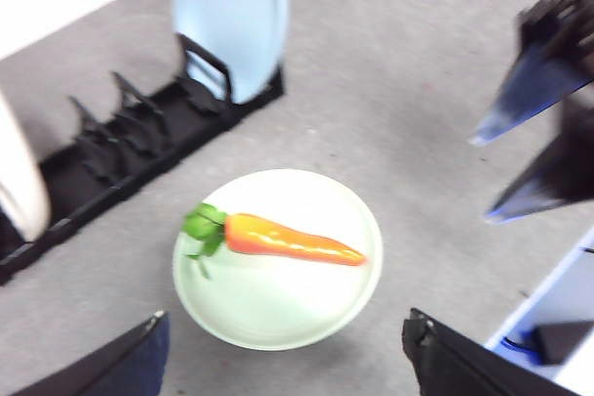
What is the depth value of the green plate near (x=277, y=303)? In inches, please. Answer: 16.9
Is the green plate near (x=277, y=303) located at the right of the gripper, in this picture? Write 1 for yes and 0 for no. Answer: 0
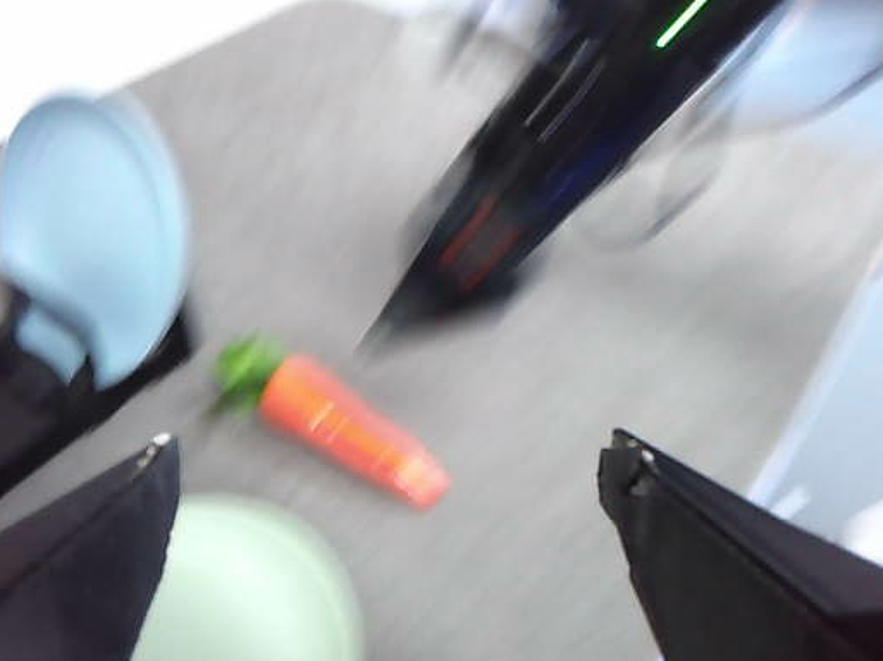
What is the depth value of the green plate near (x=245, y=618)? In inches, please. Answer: 17.6
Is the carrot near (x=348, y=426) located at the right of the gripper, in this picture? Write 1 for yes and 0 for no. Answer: 0
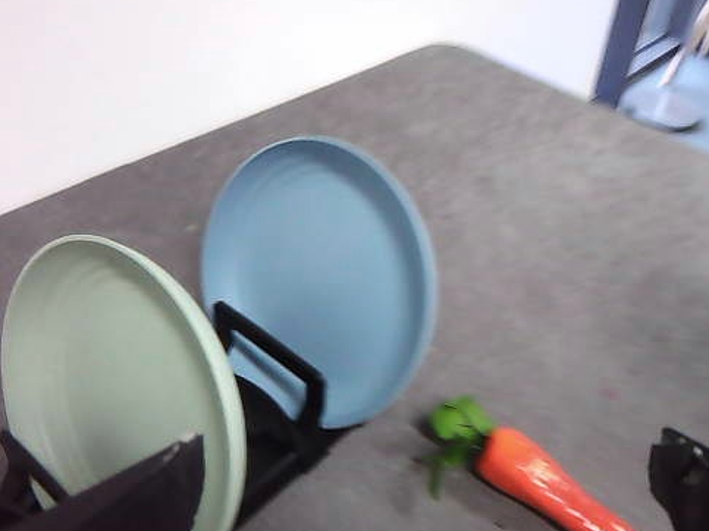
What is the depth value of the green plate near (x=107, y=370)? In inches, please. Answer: 15.8
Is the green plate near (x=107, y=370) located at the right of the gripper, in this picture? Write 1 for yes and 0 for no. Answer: 0
